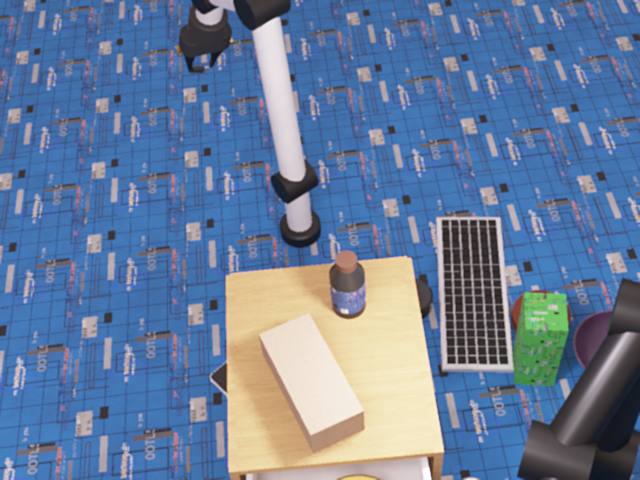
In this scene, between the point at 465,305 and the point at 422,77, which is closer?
the point at 465,305

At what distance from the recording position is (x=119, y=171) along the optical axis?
6.839ft

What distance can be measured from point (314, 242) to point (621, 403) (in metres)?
0.766

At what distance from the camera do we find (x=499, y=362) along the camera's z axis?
5.609ft

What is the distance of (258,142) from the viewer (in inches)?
83.19

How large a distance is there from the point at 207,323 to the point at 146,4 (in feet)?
3.366

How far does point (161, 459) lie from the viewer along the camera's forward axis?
1651 mm

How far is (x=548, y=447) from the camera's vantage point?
1272 millimetres

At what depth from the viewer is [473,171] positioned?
202.0cm

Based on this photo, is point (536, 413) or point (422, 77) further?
point (422, 77)

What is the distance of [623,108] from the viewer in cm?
210.8

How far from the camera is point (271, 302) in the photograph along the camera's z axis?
1386 millimetres

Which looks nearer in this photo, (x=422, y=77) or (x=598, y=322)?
(x=598, y=322)

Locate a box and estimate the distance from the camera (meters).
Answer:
(312, 383), 1.235 meters

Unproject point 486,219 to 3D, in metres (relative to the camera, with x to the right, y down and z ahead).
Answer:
(0.342, -0.042, 1.919)

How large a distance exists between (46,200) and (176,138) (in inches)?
12.62

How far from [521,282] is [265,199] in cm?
56.7

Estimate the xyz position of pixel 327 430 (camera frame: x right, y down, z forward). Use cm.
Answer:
(1.0, 24.5, 120.1)
